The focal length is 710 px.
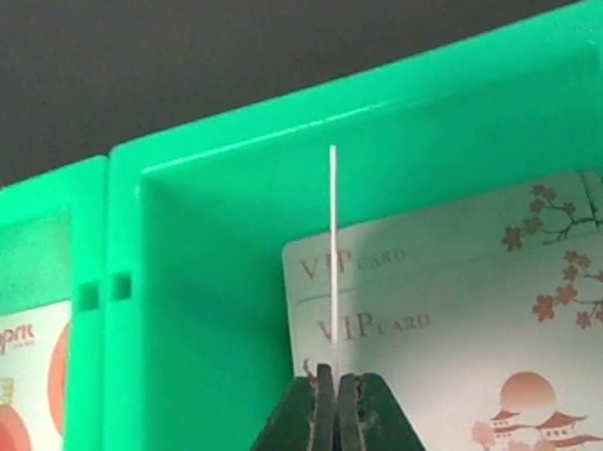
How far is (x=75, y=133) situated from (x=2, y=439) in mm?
120

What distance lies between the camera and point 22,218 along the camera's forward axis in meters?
0.177

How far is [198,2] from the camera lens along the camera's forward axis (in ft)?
0.935

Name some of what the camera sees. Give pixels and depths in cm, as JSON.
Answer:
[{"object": "green tray", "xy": [379, 109], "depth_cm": 14.3}, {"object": "red-marked card", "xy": [20, 392], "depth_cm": 24.3}]

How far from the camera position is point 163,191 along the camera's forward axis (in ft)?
0.548

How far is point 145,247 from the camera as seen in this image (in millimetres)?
157

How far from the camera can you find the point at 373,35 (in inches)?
9.65

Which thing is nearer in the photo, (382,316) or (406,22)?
(382,316)

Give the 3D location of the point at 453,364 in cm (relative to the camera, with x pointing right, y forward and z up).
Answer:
(3.8, 17.7, -3.4)

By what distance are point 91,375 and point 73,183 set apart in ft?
0.155

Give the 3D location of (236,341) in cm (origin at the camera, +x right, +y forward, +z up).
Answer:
(-1.6, 18.3, -2.9)

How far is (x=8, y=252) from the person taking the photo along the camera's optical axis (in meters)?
0.197

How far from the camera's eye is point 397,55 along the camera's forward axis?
0.782 feet

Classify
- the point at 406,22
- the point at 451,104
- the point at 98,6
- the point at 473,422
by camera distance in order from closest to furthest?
1. the point at 451,104
2. the point at 473,422
3. the point at 406,22
4. the point at 98,6

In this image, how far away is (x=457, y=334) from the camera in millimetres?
179

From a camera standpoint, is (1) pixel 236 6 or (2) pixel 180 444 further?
(1) pixel 236 6

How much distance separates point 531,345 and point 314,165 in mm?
67
